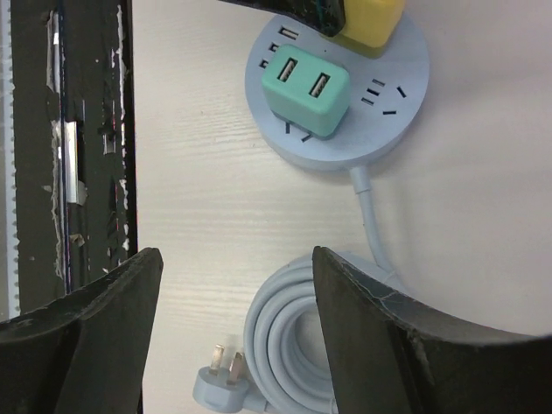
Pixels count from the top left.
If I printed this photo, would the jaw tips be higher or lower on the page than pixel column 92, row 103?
lower
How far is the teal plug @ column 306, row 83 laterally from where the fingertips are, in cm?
3.4 cm to the right
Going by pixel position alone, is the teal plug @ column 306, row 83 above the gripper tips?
yes
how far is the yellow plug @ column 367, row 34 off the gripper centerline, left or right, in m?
0.069 m to the right
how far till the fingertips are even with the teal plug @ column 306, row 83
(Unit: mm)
82 mm
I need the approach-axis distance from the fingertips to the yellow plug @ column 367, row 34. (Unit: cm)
11.4 cm
